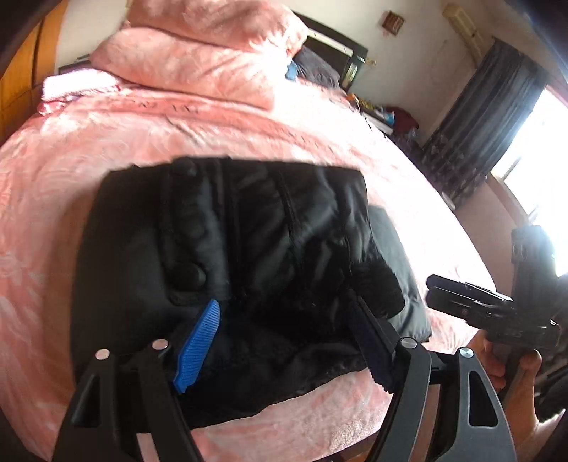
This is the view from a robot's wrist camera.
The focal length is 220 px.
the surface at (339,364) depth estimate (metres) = 0.16
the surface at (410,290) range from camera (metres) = 0.26
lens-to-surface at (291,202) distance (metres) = 0.16
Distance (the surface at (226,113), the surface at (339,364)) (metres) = 0.53
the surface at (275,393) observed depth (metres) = 0.13
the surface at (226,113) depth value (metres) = 0.44
